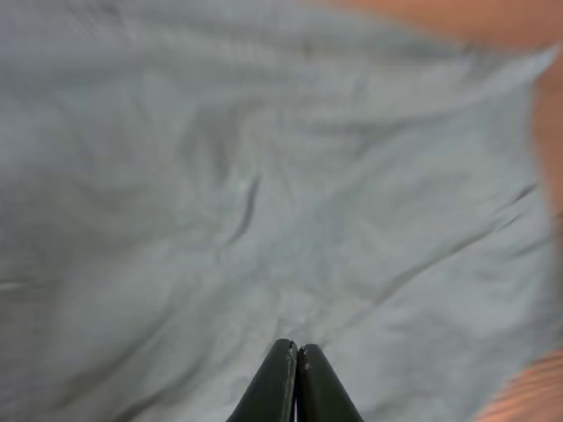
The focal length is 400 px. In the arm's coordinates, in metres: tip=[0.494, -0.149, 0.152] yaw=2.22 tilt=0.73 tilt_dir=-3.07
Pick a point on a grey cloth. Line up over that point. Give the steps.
Grey cloth: at (220, 175)
Spot straight below the gripper: (180, 308)
Gap right in the picture ≈ 0.020 m
Gap up in the picture ≈ 0.083 m
Picture right, in the arm's axes = (cos(yaw), sin(yaw)) = (cos(2.22), sin(2.22)) = (-0.605, 0.797)
Picture up, in the arm's axes = (-sin(yaw), cos(yaw)) = (-0.797, -0.605)
Move = gap right × picture right + gap up × picture up = 0.020 × (-0.605, 0.797) + 0.083 × (-0.797, -0.605) = (-0.078, -0.034) m
New position = tip + move = (0.494, -0.149) + (-0.078, -0.034) = (0.416, -0.183) m
Distance to move = √((-0.078)² + (-0.034)²) = 0.085 m
Already lined up (within 0.02 m)? 0.085 ≥ 0.02, so no
